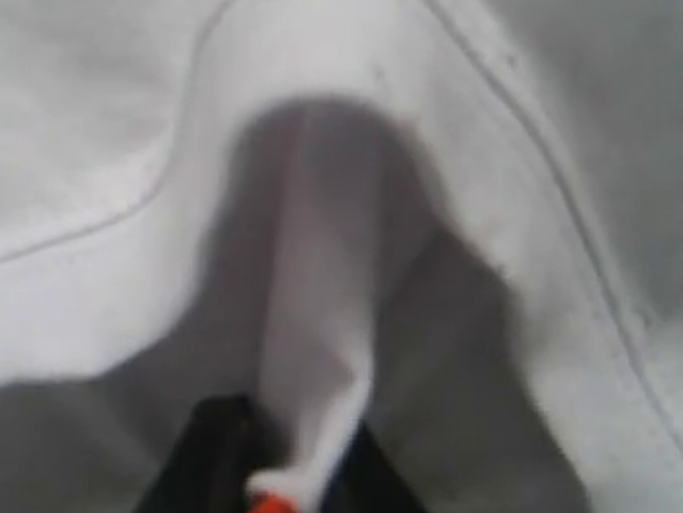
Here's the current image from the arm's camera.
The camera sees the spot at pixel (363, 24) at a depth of 0.11 meters.
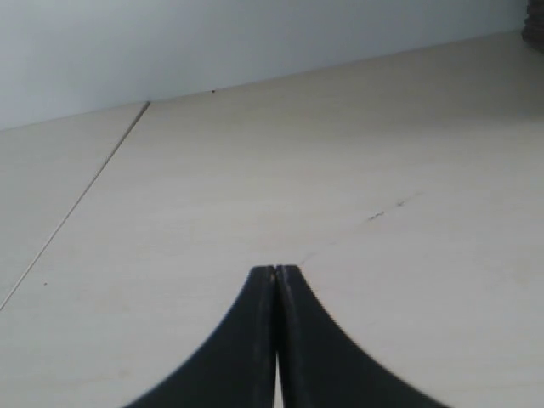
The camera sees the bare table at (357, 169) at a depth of 0.44 meters.
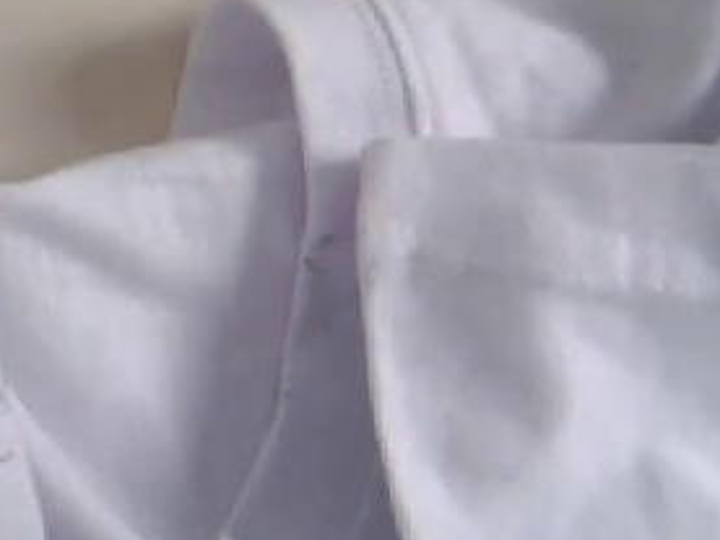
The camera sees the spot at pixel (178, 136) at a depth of 0.21 meters.
